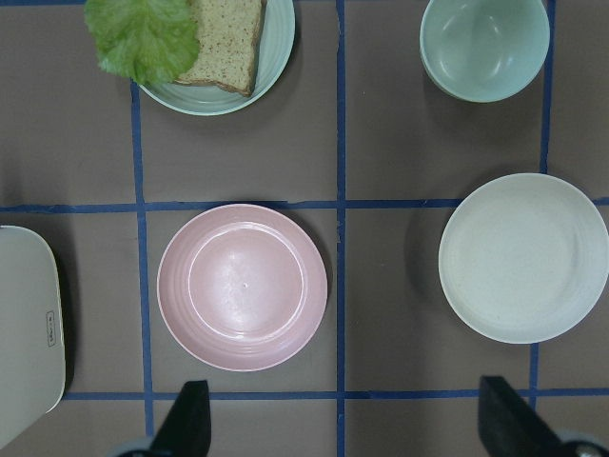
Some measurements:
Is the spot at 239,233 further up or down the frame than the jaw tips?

up

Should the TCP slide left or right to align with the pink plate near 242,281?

left

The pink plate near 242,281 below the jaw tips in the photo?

no

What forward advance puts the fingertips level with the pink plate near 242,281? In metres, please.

0.383

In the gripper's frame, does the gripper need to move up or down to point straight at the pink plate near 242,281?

down

